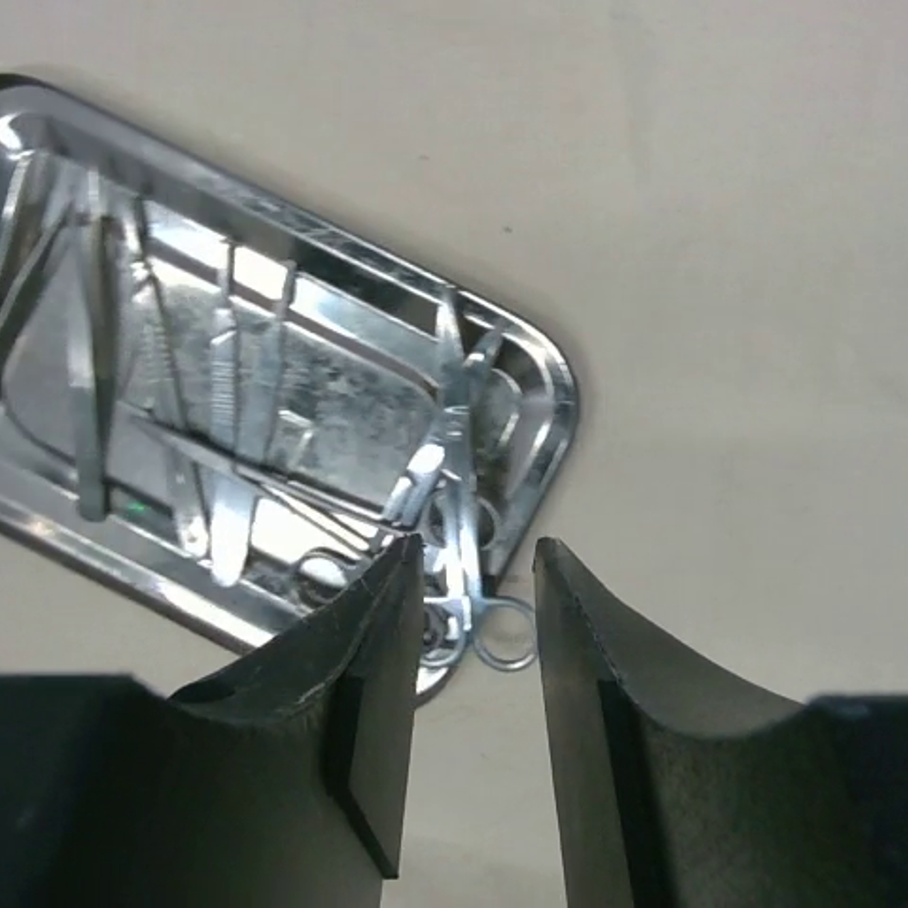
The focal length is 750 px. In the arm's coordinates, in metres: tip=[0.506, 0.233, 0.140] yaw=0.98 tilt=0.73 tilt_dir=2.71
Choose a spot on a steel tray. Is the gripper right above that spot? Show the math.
Steel tray: at (25, 150)
Going straight down, the gripper lands at: (525, 466)
Error right in the image ≈ -0.178 m
Error up in the image ≈ 0.111 m
Image right, in the arm's axes = (cos(yaw), sin(yaw)) = (cos(0.98), sin(0.98)) = (0.557, 0.830)
Image up, in the arm's axes = (-sin(yaw), cos(yaw)) = (-0.830, 0.557)
Move = error right × image right + error up × image up = -0.178 × (0.557, 0.830) + 0.111 × (-0.830, 0.557) = (-0.191, -0.086) m
Target = tip + move = (0.506, 0.233) + (-0.191, -0.086) = (0.315, 0.147) m
Length of the move = √((-0.191)² + (-0.086)²) = 0.209 m
Lined up (within 0.02 m)? 0.209 ≥ 0.02, so no
